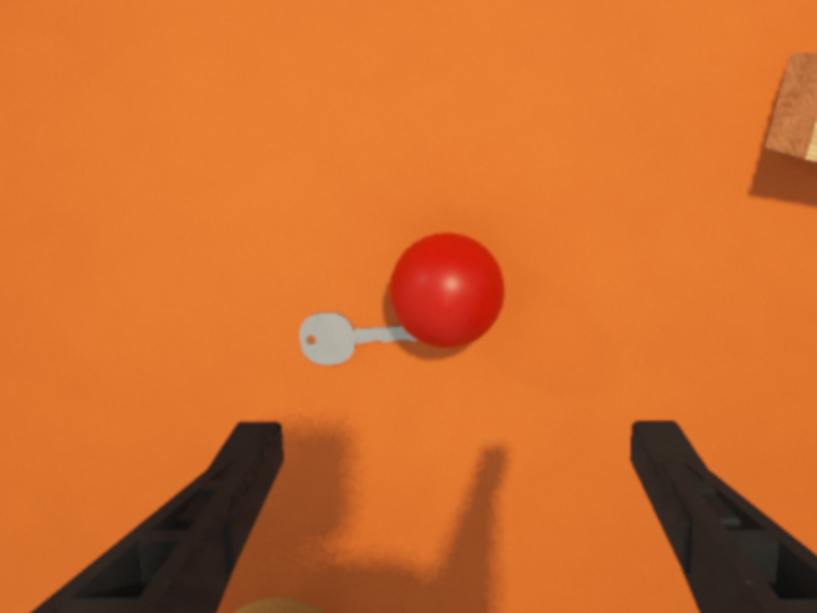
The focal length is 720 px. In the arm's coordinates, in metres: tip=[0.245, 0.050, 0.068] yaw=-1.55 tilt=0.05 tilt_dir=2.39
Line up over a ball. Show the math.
Ball: pixel (446, 290)
Where the gripper would land: (465, 293)
Error right in the picture ≈ -0.006 m
Error up in the picture ≈ 0.001 m
Picture right, in the arm's axes = (cos(yaw), sin(yaw)) = (cos(-1.55), sin(-1.55)) = (0.021, -1.000)
Picture up, in the arm's axes = (-sin(yaw), cos(yaw)) = (1.000, 0.021)
Move = error right * picture right + error up * picture up = -0.006 * (0.021, -1.000) + 0.001 * (1.000, 0.021) = (0.001, 0.006) m
Target = tip + move = (0.245, 0.050) + (0.001, 0.006) = (0.246, 0.056) m
Length of the move = sqrt(0.001^2 + 0.006^2) = 0.006 m
Lined up before moving (within 0.02 m)? 0.006 < 0.02, so yes
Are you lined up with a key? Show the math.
Key: pixel (341, 337)
Where the gripper would land: (465, 293)
Error right in the picture ≈ -0.051 m
Error up in the picture ≈ -0.031 m
Picture right, in the arm's axes = (cos(yaw), sin(yaw)) = (cos(-1.55), sin(-1.55)) = (0.021, -1.000)
Picture up, in the arm's axes = (-sin(yaw), cos(yaw)) = (1.000, 0.021)
Move = error right * picture right + error up * picture up = -0.051 * (0.021, -1.000) + (-0.031) * (1.000, 0.021) = (-0.032, 0.050) m
Target = tip + move = (0.245, 0.050) + (-0.032, 0.050) = (0.213, 0.100) m
Length of the move = sqrt((-0.032)^2 + 0.050^2) = 0.059 m
Lined up (within 0.02 m)? 0.059 >= 0.02, so no
